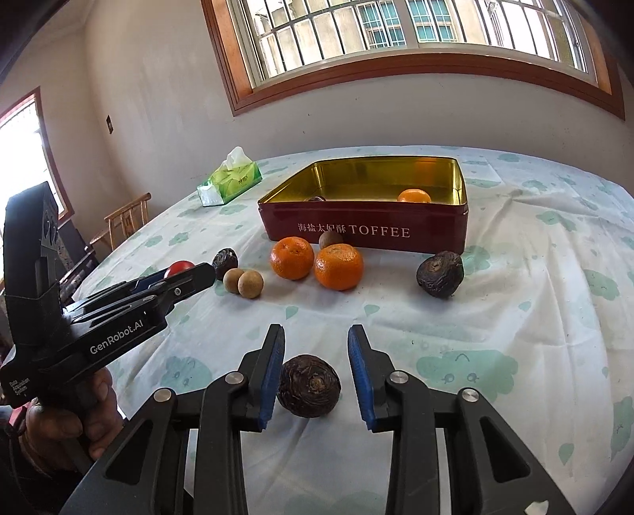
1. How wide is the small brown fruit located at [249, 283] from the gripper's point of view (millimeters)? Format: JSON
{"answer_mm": 24}
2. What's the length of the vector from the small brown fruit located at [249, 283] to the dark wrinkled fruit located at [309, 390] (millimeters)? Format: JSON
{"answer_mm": 130}
